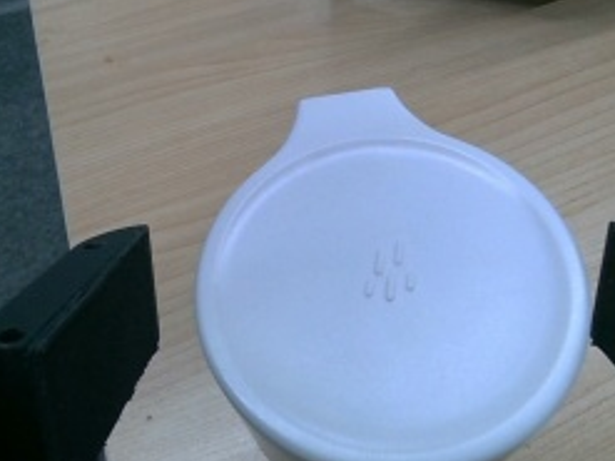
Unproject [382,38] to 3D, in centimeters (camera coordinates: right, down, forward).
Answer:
(6.1, -15.6, 43.6)

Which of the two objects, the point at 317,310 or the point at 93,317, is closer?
the point at 93,317

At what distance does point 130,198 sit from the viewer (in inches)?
14.04

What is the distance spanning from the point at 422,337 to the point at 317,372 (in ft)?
0.068

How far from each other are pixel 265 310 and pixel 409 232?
0.041 m

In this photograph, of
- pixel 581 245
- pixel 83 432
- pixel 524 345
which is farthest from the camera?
pixel 581 245

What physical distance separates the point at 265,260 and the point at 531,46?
39.6cm

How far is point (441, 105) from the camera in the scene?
389mm

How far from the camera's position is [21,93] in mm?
1662

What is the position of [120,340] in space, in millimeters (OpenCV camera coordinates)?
(-28, 16, 82)

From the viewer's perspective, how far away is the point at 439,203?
12.7 centimetres

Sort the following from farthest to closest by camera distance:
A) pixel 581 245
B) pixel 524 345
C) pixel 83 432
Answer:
pixel 581 245
pixel 524 345
pixel 83 432

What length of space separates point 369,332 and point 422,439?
0.023 metres

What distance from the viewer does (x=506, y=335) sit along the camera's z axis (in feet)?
0.358

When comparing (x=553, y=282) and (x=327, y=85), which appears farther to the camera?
(x=327, y=85)

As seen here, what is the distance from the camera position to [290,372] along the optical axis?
0.104m

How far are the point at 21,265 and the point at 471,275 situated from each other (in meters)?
1.391

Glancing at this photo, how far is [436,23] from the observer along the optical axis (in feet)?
1.456

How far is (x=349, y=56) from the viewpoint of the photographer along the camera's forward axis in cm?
42.5

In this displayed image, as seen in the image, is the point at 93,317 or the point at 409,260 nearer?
the point at 93,317

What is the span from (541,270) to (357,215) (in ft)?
0.138

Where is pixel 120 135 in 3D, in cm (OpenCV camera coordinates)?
(-13.4, -6.8, 38.9)

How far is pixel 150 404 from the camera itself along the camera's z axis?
0.278 meters
